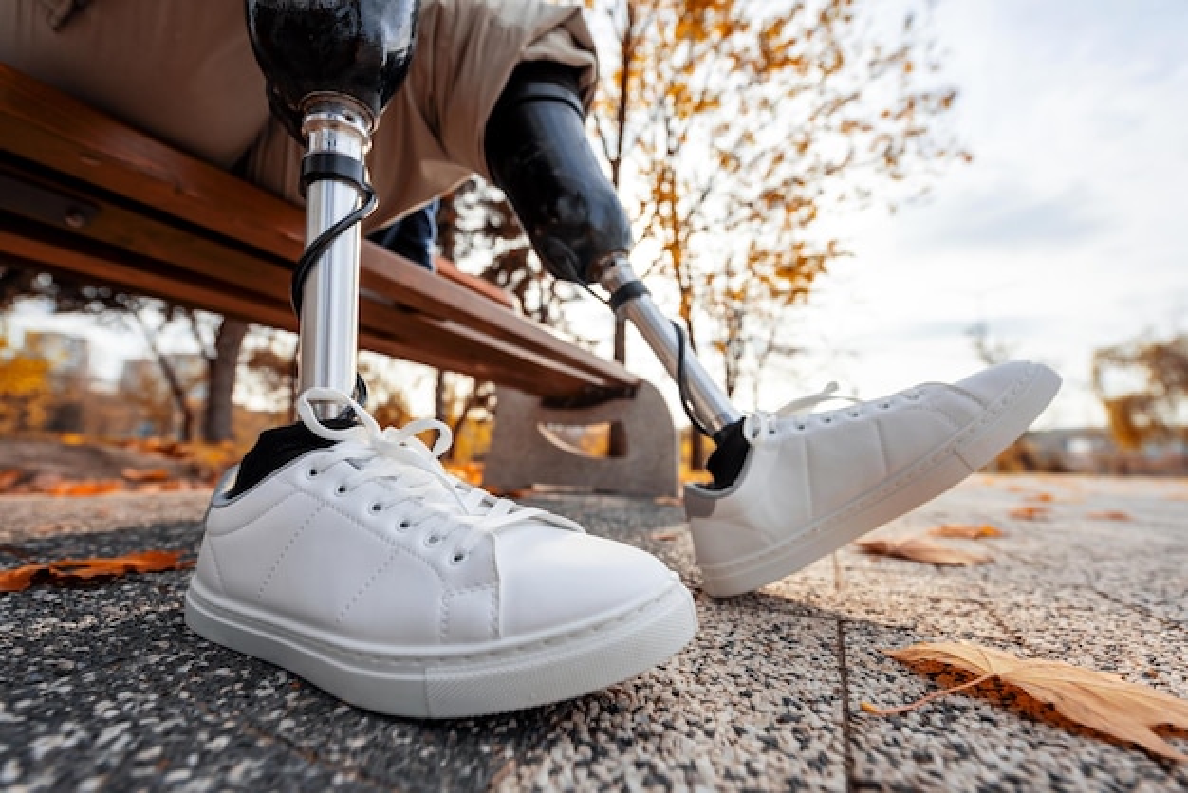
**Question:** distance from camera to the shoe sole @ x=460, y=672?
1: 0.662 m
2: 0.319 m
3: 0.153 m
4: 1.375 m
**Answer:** 2

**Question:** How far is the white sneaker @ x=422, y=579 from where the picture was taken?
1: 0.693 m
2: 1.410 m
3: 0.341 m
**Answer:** 3

